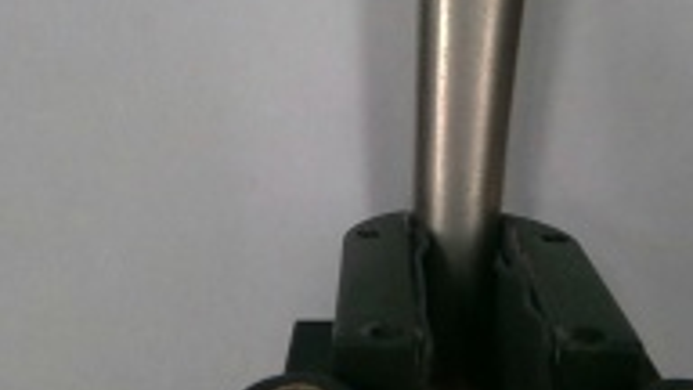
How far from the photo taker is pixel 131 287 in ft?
0.384

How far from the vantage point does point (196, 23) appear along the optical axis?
0.116 metres

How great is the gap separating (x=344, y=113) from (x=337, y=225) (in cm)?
1.6

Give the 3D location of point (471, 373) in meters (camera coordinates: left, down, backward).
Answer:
(-0.014, 0.021, -0.090)

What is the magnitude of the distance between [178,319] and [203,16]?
0.045 metres

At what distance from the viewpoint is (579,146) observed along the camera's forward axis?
11.5cm

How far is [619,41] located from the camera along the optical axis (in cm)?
11.4

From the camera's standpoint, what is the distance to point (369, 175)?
116 mm

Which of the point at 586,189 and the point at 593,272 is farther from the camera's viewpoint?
the point at 586,189

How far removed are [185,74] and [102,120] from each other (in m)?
0.014

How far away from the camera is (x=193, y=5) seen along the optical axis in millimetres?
116

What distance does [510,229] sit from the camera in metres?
0.090

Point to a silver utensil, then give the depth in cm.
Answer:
[474, 19], 8.2 cm

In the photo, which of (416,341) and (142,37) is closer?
(416,341)

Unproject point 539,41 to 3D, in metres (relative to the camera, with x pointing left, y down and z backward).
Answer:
(-0.028, -0.022, -0.114)

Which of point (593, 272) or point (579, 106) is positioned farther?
point (579, 106)

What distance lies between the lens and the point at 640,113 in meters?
0.114
